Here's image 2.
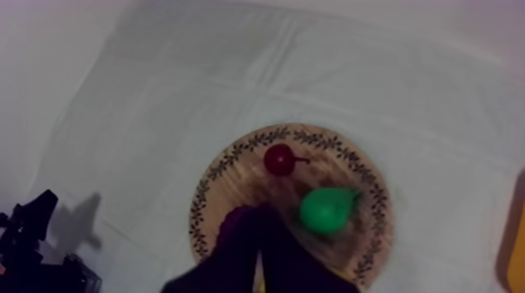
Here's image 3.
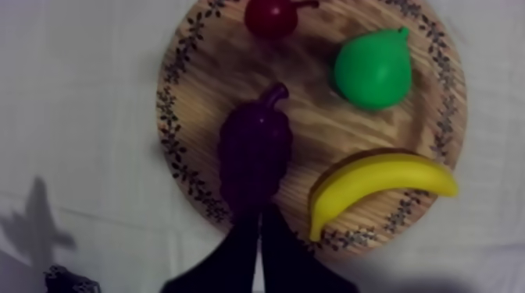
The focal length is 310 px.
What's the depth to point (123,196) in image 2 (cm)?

Point (123,196) in image 2 sits about 52.1 centimeters away.

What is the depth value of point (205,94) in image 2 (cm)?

I'd estimate 55.3 centimeters.

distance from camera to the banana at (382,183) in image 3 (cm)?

The depth is 24.4 centimeters.

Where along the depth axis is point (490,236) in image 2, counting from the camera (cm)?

It's about 35.2 centimeters away.

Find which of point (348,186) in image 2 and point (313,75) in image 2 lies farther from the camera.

Point (313,75) in image 2 is further away.

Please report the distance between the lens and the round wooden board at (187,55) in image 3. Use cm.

It's 28.1 centimeters away.

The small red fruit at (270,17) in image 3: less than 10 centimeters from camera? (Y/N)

N.

